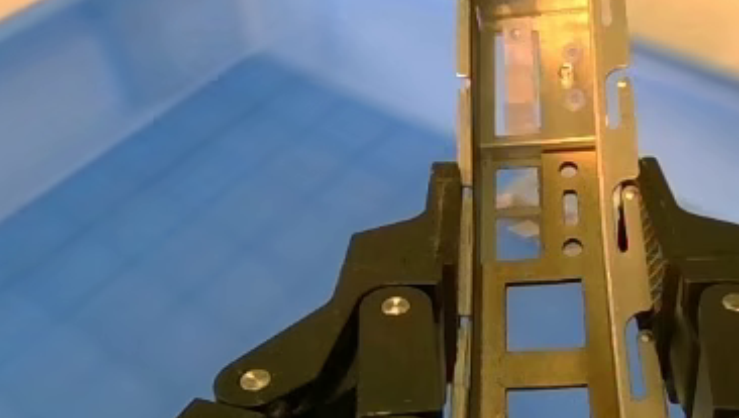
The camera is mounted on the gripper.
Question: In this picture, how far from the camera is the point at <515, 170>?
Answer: 16.7 cm.

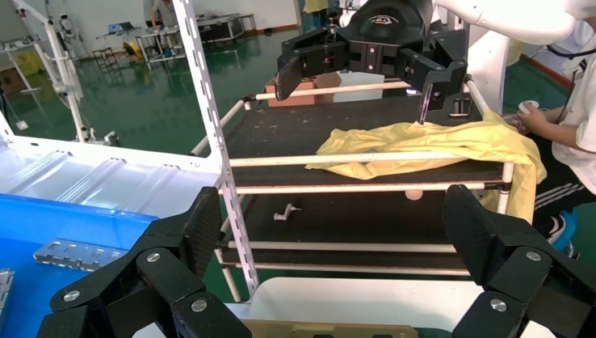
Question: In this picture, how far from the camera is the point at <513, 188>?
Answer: 103.3 cm.

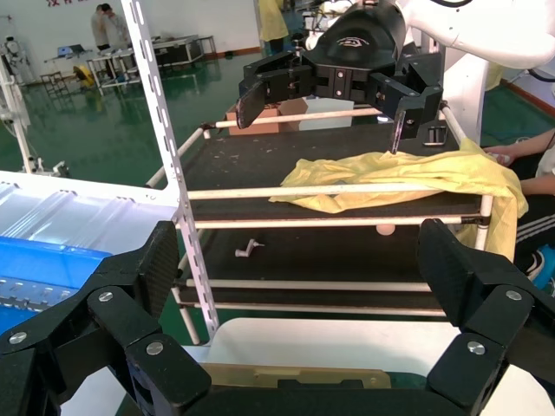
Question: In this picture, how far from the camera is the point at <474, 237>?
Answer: 111.6 cm.

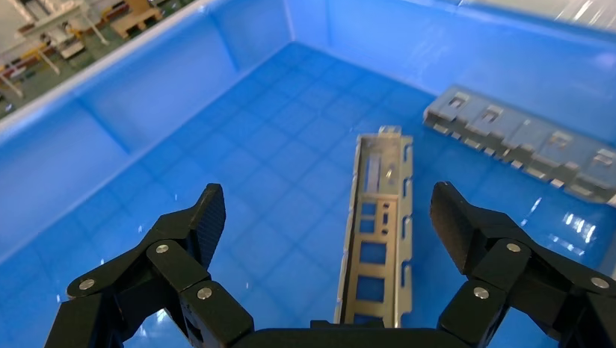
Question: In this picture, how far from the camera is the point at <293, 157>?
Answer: 24.5 cm.

